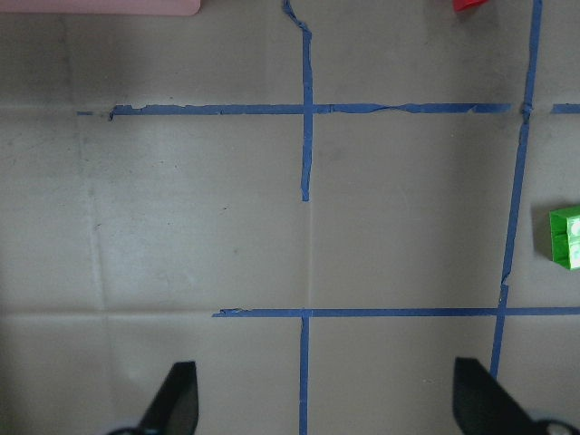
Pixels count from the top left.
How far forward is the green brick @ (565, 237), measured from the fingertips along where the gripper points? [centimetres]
30 centimetres in the pointing direction.

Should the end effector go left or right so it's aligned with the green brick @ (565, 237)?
Easy: right.

